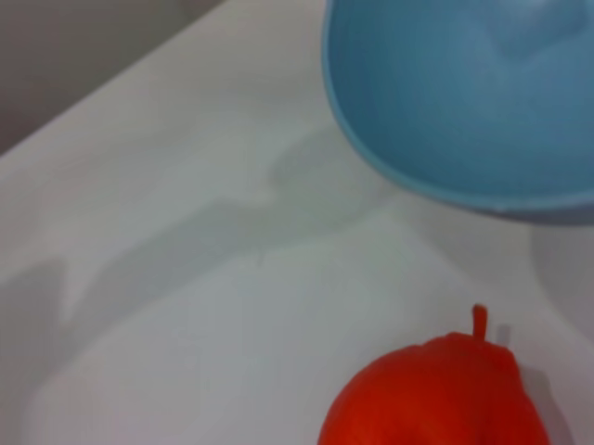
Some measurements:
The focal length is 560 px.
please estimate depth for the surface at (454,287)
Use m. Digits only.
0.317
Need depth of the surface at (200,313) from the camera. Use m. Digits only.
0.370
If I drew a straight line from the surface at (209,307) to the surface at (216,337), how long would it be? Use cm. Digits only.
2.5
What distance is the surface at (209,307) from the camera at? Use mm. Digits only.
370
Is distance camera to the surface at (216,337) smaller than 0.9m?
yes
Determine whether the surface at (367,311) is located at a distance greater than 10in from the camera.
yes
